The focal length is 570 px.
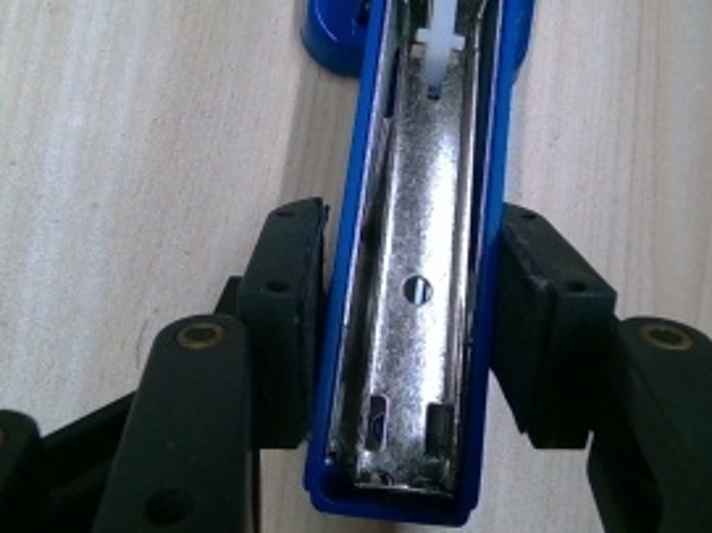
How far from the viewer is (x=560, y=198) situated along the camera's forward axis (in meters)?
0.127

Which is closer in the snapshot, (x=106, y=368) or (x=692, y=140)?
(x=106, y=368)

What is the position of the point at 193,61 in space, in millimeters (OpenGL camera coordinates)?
(-35, 44, -122)

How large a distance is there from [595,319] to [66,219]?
0.100 m

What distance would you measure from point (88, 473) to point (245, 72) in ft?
0.290

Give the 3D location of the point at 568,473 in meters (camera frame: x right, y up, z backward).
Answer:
(0.044, -0.043, -0.118)

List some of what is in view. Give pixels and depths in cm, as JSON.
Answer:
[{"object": "opened stapler", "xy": [424, 198], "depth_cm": 8.6}]

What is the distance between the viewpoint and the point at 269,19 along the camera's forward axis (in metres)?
0.126

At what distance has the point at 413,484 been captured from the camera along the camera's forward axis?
0.081 m

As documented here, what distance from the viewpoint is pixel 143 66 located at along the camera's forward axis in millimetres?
121

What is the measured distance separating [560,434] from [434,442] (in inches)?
0.68

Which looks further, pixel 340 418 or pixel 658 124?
pixel 658 124

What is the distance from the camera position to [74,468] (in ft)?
0.214

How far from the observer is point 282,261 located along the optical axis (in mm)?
80

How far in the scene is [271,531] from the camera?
0.362 ft

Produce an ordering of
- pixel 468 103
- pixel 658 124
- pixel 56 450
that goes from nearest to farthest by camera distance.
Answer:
pixel 56 450, pixel 468 103, pixel 658 124

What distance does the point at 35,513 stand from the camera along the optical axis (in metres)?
0.058

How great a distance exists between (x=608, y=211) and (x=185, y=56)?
0.328ft
